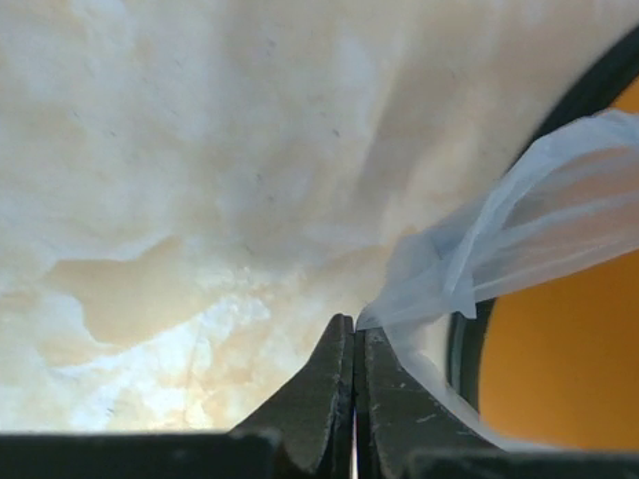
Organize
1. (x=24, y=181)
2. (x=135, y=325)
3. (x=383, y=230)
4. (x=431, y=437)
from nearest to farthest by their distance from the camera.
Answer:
1. (x=431, y=437)
2. (x=24, y=181)
3. (x=135, y=325)
4. (x=383, y=230)

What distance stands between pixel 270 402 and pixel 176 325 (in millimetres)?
74

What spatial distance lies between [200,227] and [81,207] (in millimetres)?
28

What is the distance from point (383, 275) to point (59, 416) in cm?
9.8

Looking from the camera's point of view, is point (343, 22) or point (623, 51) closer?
point (343, 22)

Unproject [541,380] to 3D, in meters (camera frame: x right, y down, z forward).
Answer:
(0.068, 0.043, 0.177)

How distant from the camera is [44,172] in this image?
13.2 centimetres

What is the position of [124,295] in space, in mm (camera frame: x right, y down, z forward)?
(-49, 14, 151)

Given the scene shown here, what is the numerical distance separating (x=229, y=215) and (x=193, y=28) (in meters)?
0.046

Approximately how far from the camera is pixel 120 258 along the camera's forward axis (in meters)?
0.147

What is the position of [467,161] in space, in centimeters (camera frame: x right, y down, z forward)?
(4.5, -2.4, 17.9)

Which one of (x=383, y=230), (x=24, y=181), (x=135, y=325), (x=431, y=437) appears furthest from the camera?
(x=383, y=230)

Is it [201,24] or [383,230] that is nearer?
[201,24]

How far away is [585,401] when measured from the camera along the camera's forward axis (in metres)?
0.164

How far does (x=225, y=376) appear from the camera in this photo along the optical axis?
0.175 metres

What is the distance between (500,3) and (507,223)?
6.6 cm

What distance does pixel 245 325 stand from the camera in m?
0.170

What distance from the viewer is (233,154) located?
0.148 m

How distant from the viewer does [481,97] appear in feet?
0.560

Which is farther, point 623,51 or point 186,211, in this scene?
point 623,51

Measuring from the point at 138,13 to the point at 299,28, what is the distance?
3.6 cm

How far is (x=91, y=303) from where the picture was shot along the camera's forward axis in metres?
0.149

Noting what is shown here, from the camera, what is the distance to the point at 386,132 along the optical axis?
16.3 centimetres
